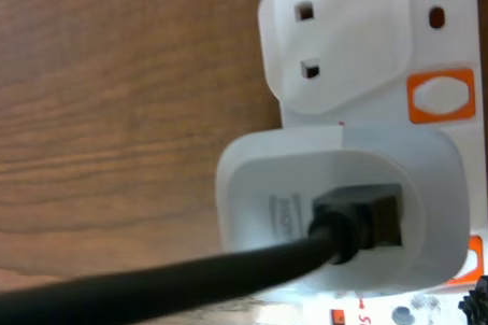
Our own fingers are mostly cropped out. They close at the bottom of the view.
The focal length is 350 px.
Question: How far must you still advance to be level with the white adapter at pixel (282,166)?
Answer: About 1.3 cm.

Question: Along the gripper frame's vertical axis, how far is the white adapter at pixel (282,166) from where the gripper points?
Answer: 4.0 cm up.

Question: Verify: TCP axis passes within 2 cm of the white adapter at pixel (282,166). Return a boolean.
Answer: False

